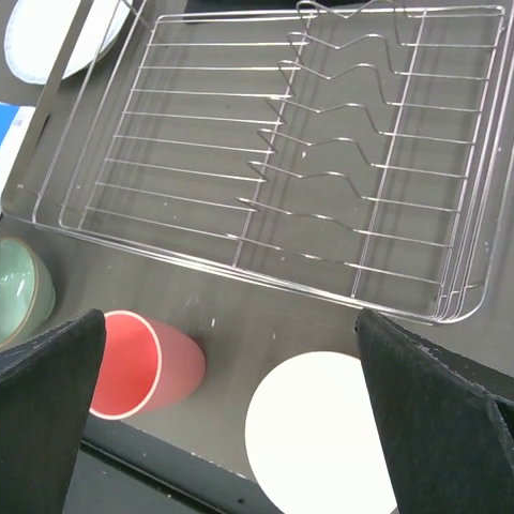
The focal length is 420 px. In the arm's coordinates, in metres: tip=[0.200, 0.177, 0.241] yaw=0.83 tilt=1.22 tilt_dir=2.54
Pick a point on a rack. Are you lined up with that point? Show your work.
Rack: pixel (318, 150)
Spot straight below the gripper: (319, 360)
Error right in the picture: about 0.003 m
Error up in the picture: about 0.203 m
Picture right, in the arm's axes = (cos(yaw), sin(yaw)) = (cos(0.83), sin(0.83)) = (0.675, 0.738)
Picture up, in the arm's axes = (-sin(yaw), cos(yaw)) = (-0.738, 0.675)
Move = error right * picture right + error up * picture up = 0.003 * (0.675, 0.738) + 0.203 * (-0.738, 0.675) = (-0.148, 0.139) m
New position = tip + move = (0.200, 0.177) + (-0.148, 0.139) = (0.052, 0.316) m
Distance to move = sqrt((-0.148)^2 + 0.139^2) = 0.203 m
Lined up (within 0.02 m)? 0.203 >= 0.02, so no
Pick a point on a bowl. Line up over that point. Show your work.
Bowl: pixel (3, 318)
Spot straight below the gripper: (319, 360)
Error right in the picture: about -0.337 m
Error up in the picture: about 0.053 m
Picture right, in the arm's axes = (cos(yaw), sin(yaw)) = (cos(0.83), sin(0.83)) = (0.675, 0.738)
Picture up, in the arm's axes = (-sin(yaw), cos(yaw)) = (-0.738, 0.675)
Move = error right * picture right + error up * picture up = -0.337 * (0.675, 0.738) + 0.053 * (-0.738, 0.675) = (-0.267, -0.213) m
New position = tip + move = (0.200, 0.177) + (-0.267, -0.213) = (-0.067, -0.036) m
Distance to move = sqrt((-0.267)^2 + (-0.213)^2) = 0.342 m
Already lined up (within 0.02 m)? 0.342 >= 0.02, so no
